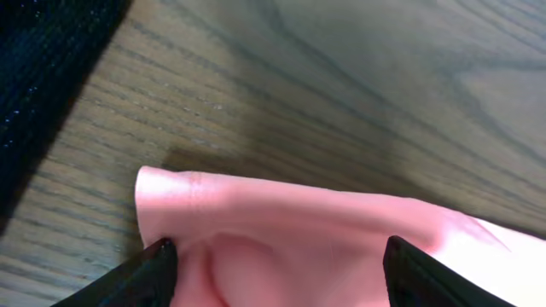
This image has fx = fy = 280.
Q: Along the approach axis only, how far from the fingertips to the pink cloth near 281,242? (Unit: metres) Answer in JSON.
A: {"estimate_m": 0.014}
